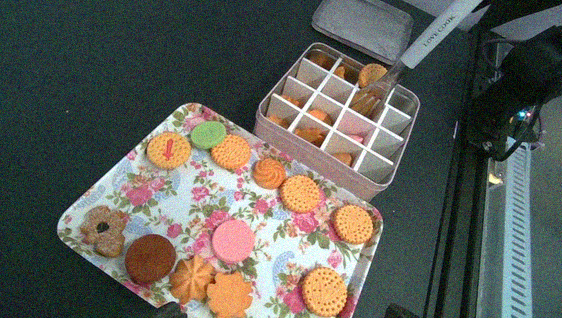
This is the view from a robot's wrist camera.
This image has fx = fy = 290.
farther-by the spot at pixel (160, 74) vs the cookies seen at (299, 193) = 62 millimetres
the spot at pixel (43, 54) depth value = 384 millimetres
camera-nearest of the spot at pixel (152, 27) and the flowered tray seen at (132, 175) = the flowered tray seen at (132, 175)
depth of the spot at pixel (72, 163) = 320 millimetres
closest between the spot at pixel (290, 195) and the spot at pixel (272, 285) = the spot at pixel (272, 285)
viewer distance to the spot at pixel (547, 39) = 400 millimetres
